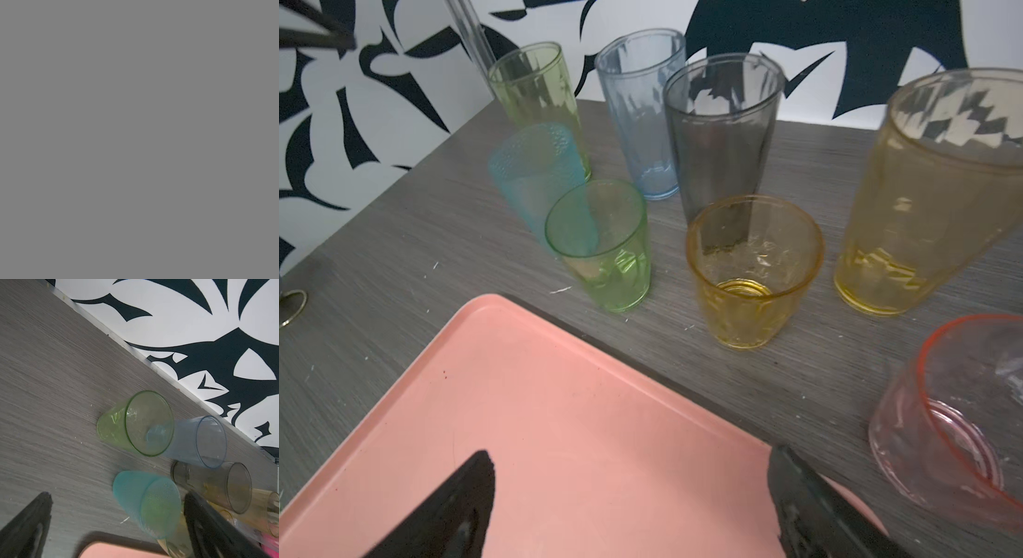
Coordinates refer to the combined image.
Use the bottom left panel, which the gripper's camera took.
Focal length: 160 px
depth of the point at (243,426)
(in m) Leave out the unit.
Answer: 0.641
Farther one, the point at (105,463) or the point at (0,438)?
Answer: point at (105,463)
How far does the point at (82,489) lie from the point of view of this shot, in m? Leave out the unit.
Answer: 0.285
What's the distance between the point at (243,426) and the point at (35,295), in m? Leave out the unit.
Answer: 0.732
